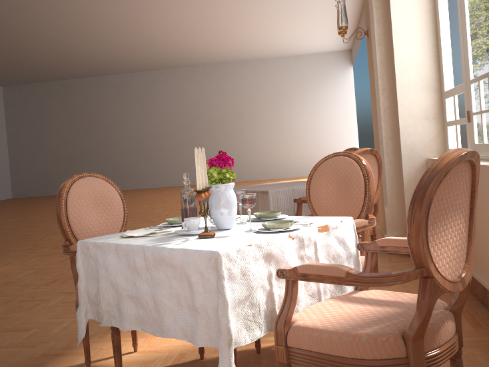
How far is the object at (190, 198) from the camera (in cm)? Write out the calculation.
Edge pixels: (184, 173), (191, 229)
True span ≈ 22.2 cm
Apparent span = √((191 - 184)² + (229 - 173)²) = 56 px
Focal length ≈ 590 px
Depth = focal length · true span / apparent span = 590 · 22.2 / 56 = 233.9 cm
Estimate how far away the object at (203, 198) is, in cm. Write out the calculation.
Edge pixels: (200, 147), (207, 238)
True span ≈ 32.2 cm
Apparent span = √((207 - 200)² + (238 - 147)²) = 91 px
Depth = focal length · true span / apparent span = 590 · 32.2 / 91 = 208.8 cm
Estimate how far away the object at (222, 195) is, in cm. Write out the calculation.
Edge pixels: (220, 150), (225, 229)
True span ≈ 30.3 cm
Apparent span = √((225 - 220)² + (229 - 150)²) = 79 px
Depth = focal length · true span / apparent span = 590 · 30.3 / 79 = 226.3 cm
